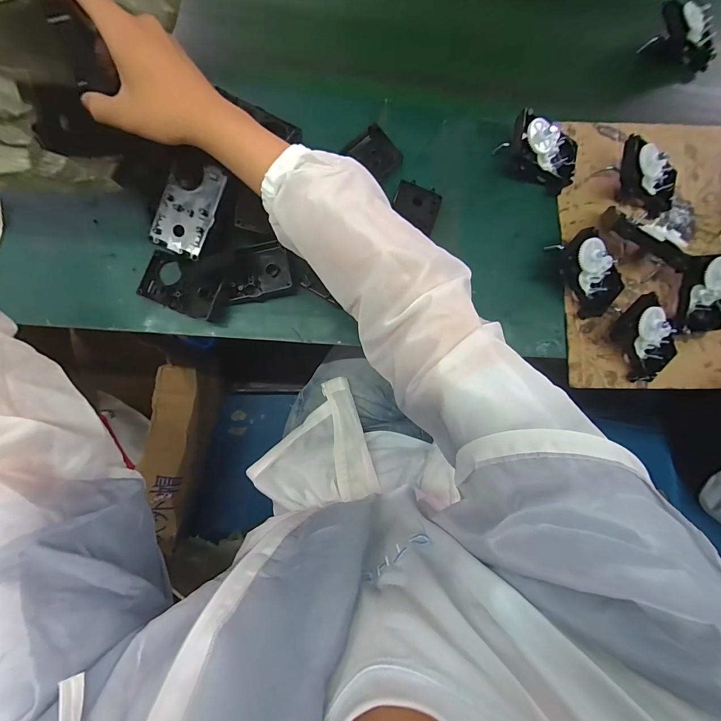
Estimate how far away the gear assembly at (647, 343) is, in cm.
44.9
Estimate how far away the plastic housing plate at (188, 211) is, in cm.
36.4
